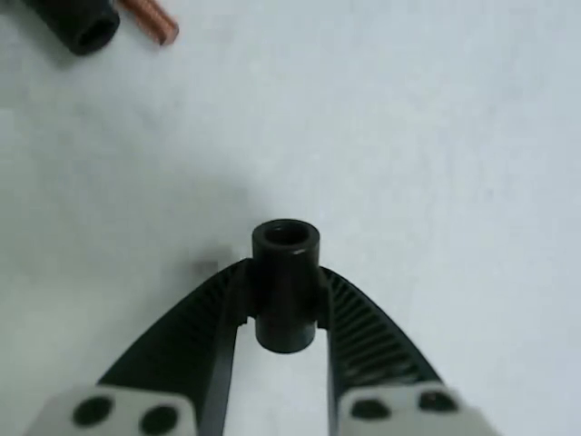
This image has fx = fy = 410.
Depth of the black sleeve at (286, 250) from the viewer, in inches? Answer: 4.4
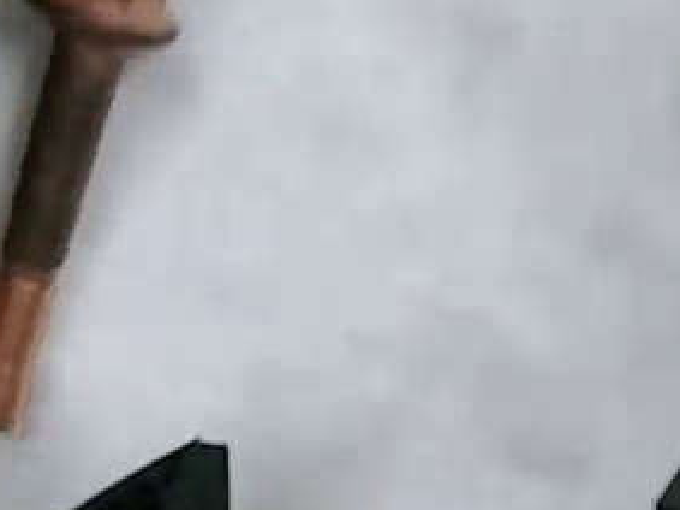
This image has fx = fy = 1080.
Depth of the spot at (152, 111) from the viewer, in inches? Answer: 6.3
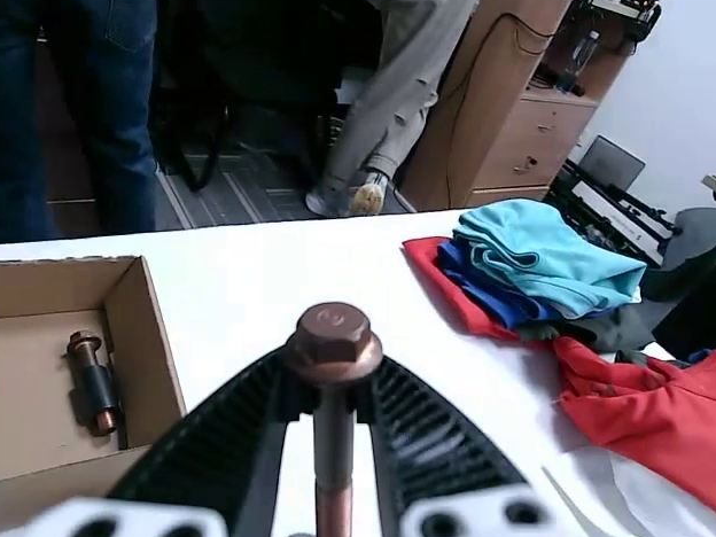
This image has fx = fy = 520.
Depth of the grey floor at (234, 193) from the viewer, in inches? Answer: 68.7
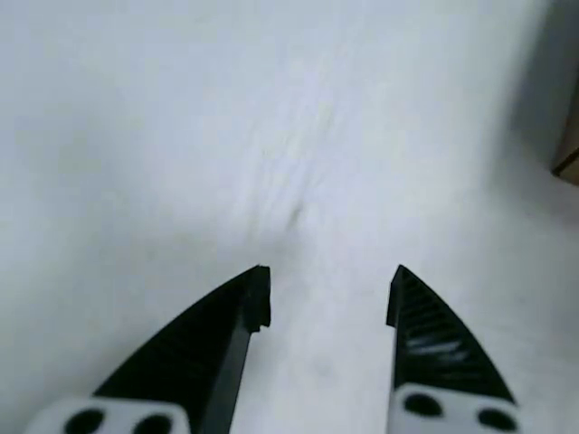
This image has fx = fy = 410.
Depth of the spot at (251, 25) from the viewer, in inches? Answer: 9.4
